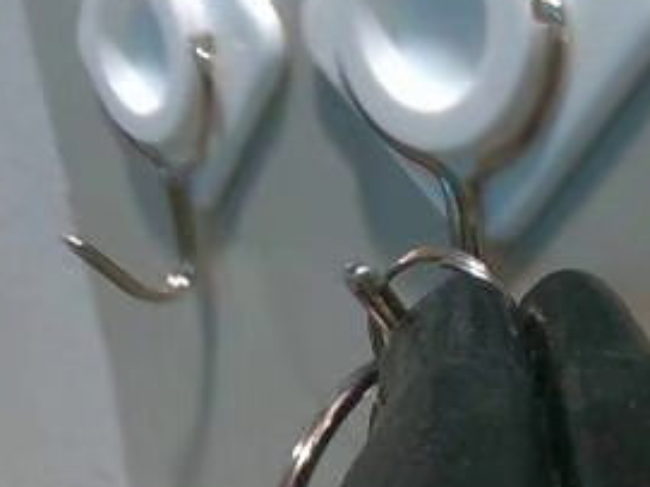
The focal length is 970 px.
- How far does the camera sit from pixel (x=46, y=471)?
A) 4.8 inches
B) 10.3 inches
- B
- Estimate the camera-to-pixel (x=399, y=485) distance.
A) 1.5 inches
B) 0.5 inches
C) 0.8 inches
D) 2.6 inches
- D
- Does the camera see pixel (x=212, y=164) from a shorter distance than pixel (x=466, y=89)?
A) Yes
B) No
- B
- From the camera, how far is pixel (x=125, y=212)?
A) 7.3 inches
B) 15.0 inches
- A
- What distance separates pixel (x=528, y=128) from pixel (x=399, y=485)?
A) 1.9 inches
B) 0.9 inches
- A
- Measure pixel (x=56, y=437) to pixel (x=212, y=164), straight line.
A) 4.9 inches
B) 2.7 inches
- A
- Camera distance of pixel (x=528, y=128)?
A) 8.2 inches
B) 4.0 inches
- B
